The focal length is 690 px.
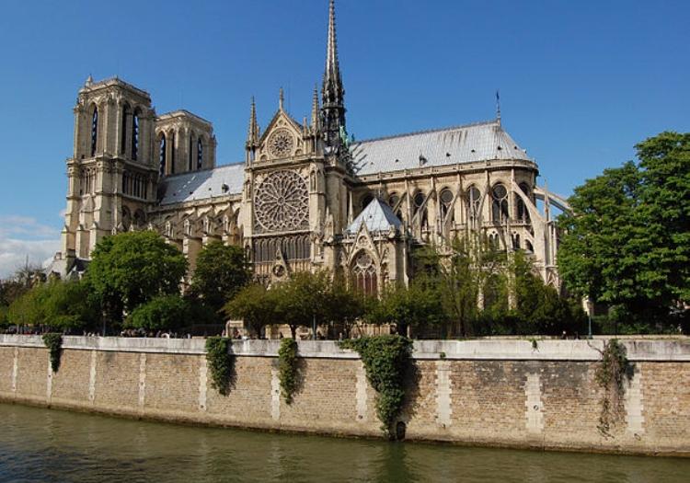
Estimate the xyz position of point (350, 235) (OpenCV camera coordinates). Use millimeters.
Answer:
(409, -378, 47531)

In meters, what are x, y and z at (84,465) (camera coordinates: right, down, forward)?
(-8.85, 7.59, 23.58)

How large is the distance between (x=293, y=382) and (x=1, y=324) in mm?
39027

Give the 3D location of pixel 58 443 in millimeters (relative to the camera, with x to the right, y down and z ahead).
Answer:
(-11182, 7897, 27109)

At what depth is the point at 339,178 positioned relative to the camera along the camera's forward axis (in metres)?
59.2

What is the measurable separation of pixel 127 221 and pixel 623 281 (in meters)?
57.3

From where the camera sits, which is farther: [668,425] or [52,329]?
[52,329]

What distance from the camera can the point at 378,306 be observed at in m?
39.1

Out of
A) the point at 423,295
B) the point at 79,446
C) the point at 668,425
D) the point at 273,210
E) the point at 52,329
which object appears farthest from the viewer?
the point at 273,210

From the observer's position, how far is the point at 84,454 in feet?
82.8

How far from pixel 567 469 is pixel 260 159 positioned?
44.0 meters

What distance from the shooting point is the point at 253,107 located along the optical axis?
61906mm

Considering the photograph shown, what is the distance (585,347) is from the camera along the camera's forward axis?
24047mm

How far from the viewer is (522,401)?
80.1ft

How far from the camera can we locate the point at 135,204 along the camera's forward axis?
76.3 meters

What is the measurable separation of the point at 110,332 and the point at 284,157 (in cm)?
2056

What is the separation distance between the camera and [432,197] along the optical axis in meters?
60.5

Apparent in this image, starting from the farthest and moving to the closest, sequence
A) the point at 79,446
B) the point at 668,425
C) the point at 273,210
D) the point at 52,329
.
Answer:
the point at 273,210 → the point at 52,329 → the point at 79,446 → the point at 668,425

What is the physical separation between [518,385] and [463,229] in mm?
31107

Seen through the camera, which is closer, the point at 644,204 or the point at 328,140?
the point at 644,204

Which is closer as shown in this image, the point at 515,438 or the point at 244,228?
the point at 515,438

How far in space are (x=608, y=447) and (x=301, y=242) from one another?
37056 mm

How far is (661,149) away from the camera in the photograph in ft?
101
